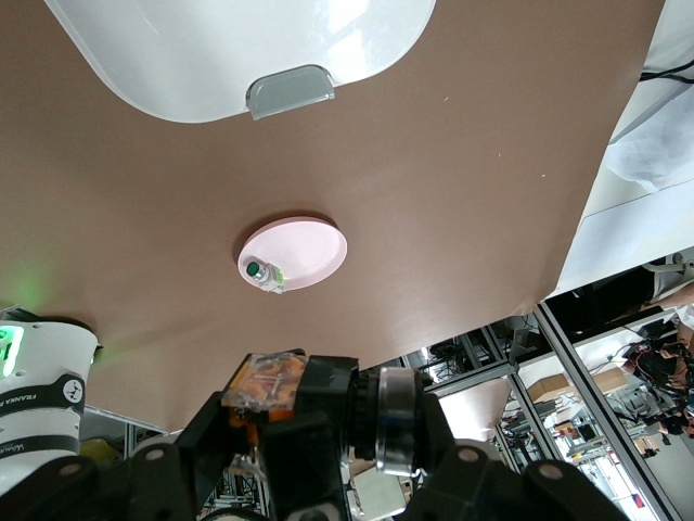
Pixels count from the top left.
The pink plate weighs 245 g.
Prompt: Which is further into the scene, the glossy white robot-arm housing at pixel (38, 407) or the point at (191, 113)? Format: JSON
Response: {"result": "glossy white robot-arm housing at pixel (38, 407)"}

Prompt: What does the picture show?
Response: A robot's wrist camera looks over a brown tabletop with a small bottle lying on a pink plate, a white tray-like object, and a cluttered lab in the background.

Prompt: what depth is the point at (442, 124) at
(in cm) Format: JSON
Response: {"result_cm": 57.5}

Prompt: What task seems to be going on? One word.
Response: Manipulation

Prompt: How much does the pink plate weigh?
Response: The pink plate weighs 245 g.

